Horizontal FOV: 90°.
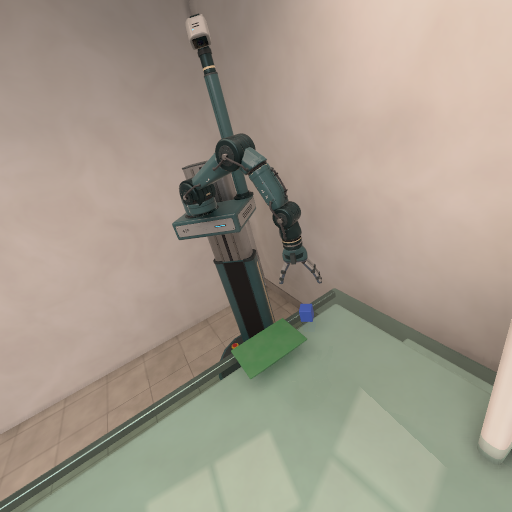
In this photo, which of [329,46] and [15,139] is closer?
[329,46]

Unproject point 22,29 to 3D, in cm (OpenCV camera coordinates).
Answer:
(-122.1, -118.4, 133.5)

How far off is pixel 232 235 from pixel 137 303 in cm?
126.8

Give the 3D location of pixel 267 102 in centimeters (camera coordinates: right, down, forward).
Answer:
(6.3, -84.7, 140.9)

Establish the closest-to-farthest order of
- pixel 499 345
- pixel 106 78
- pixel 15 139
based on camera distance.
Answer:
1. pixel 499 345
2. pixel 15 139
3. pixel 106 78

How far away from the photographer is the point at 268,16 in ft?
3.774

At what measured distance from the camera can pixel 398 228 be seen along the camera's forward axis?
1050mm

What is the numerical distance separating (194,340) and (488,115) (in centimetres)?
218.5

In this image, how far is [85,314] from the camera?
187.8cm

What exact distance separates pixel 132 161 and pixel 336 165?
4.468ft

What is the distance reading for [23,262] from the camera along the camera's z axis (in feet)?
5.292

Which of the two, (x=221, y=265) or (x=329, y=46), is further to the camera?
(x=221, y=265)

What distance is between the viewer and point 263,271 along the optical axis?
2.571 metres

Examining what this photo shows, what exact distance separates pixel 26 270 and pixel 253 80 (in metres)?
1.819

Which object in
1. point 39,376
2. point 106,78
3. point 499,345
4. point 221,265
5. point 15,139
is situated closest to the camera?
point 499,345

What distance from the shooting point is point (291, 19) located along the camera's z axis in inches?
41.59

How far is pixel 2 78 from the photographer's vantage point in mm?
1349

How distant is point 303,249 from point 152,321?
1805mm

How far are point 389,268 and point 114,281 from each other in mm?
1834

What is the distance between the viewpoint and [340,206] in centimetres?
127.6

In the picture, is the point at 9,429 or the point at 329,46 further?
the point at 9,429

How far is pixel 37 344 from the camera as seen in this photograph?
178.1cm

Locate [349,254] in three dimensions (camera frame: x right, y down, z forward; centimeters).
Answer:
(50.2, -0.8, 137.2)
